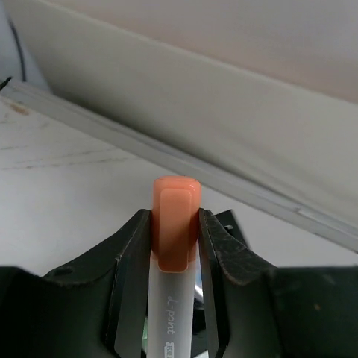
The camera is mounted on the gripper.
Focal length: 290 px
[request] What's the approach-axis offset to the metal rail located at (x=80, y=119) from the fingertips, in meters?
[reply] Around 0.28 meters to go.
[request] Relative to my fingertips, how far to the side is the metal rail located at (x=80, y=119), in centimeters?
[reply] My estimate is 16 centimeters left.
